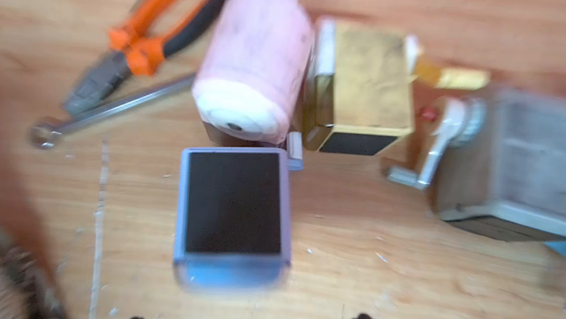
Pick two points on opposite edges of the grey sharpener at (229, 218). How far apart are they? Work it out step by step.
Actual size: about 5.1 cm
Edge pixels: (177, 218), (289, 218)
Size in pixels = 289 - 177 = 112 px
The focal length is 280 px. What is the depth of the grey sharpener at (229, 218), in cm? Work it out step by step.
Depth = focal length * actual size / size in pixels = 280 * 5.1 / 112 = 12.8 cm
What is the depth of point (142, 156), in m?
0.22
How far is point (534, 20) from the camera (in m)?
0.25
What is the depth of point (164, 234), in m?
0.20
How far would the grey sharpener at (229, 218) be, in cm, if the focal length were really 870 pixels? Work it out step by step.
Depth = focal length * actual size / size in pixels = 870 * 5.1 / 112 = 39.6 cm
